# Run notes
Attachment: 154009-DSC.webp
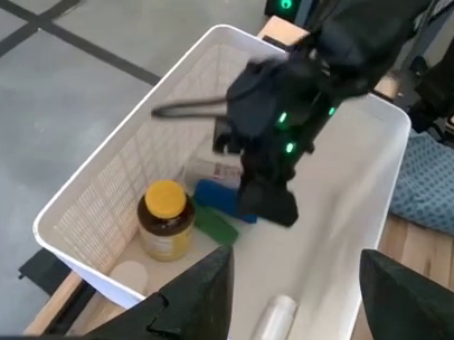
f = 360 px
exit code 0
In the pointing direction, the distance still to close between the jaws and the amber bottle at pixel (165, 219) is 314mm.
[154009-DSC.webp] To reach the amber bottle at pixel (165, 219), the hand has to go left.
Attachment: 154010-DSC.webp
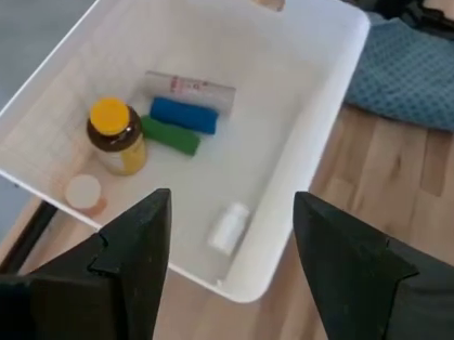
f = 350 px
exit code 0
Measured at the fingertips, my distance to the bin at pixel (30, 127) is 344mm.
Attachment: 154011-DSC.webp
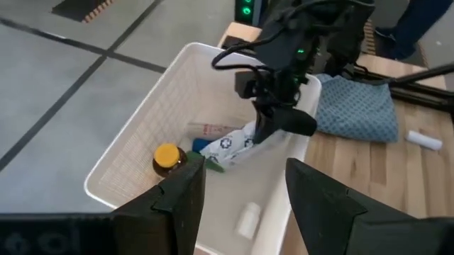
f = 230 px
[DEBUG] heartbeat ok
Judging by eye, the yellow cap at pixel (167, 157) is 455mm from the camera.
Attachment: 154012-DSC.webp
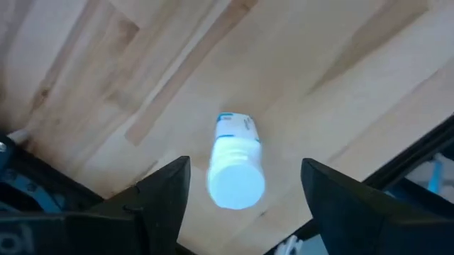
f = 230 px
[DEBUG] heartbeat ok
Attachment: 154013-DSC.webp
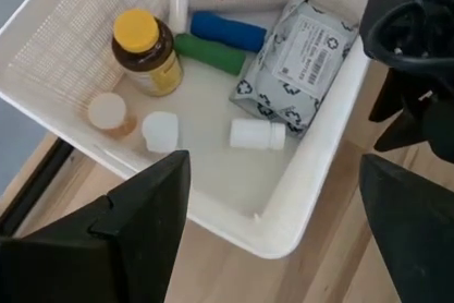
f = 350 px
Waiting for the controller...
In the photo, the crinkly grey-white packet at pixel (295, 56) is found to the right of the gripper.
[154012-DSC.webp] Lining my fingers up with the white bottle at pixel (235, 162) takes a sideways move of 5mm to the left.
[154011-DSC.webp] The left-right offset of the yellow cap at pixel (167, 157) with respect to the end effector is 133mm to the left.
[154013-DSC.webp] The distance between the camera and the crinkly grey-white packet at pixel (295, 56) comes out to 480mm.
